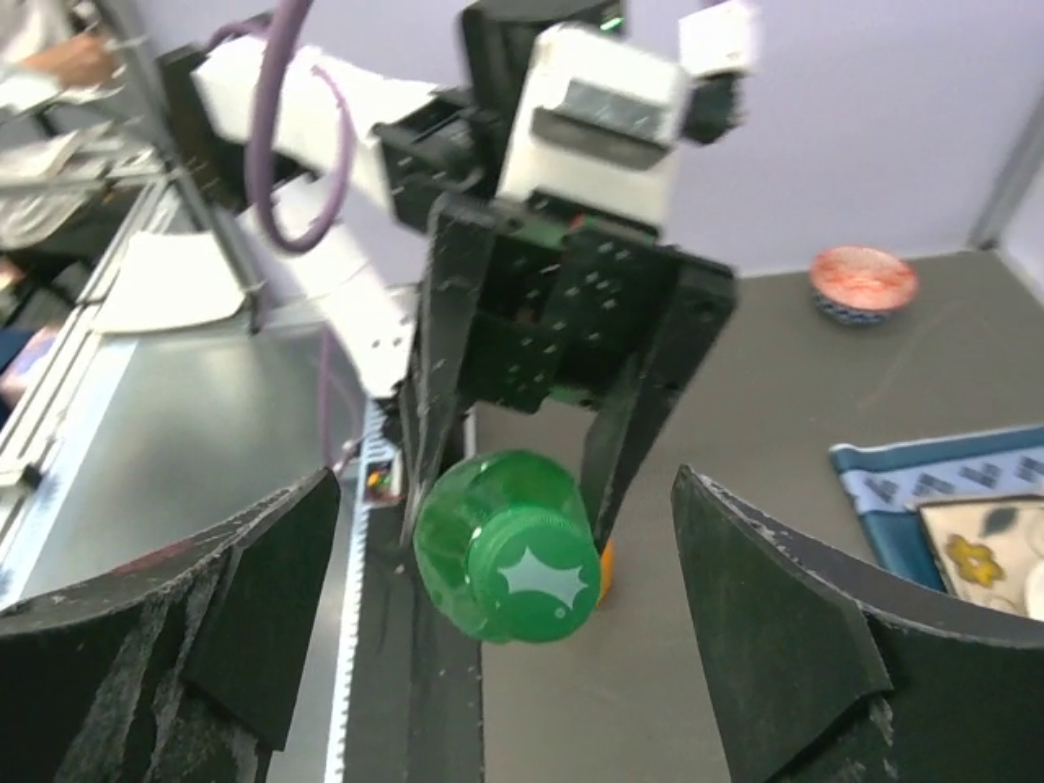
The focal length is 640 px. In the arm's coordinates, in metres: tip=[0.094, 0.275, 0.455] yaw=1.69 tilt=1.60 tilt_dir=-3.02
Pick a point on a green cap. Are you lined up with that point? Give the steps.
Green cap: at (534, 570)
Spot straight below the gripper: (507, 494)
Error right in the image ~ 0.006 m
Error up in the image ~ -0.019 m
Image right, in the arm's axes = (cos(yaw), sin(yaw)) = (cos(1.69), sin(1.69)) = (-0.119, 0.993)
Image up, in the arm's axes = (-sin(yaw), cos(yaw)) = (-0.993, -0.119)
Move = error right * image right + error up * image up = 0.006 * (-0.119, 0.993) + (-0.019) * (-0.993, -0.119) = (0.018, 0.008) m
Goal = tip + move = (0.094, 0.275) + (0.018, 0.008) = (0.112, 0.283) m
Length of the move = sqrt(0.018**2 + 0.008**2) = 0.01970 m
Lined up (within 0.02 m)? 0.01970 < 0.02, so yes
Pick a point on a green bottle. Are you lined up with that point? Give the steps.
Green bottle: at (506, 550)
Spot straight below the gripper: (507, 494)
Error right in the image ~ 0.000 m
Error up in the image ~ -0.016 m
Image right, in the arm's axes = (cos(yaw), sin(yaw)) = (cos(1.69), sin(1.69)) = (-0.119, 0.993)
Image up, in the arm's axes = (-sin(yaw), cos(yaw)) = (-0.993, -0.119)
Move = error right * image right + error up * image up = 0.000 * (-0.119, 0.993) + (-0.016) * (-0.993, -0.119) = (0.016, 0.002) m
Goal = tip + move = (0.094, 0.275) + (0.016, 0.002) = (0.110, 0.277) m
Length of the move = sqrt(0.016**2 + 0.002**2) = 0.016 m
Lined up (within 0.02 m)? 0.016 < 0.02, so yes
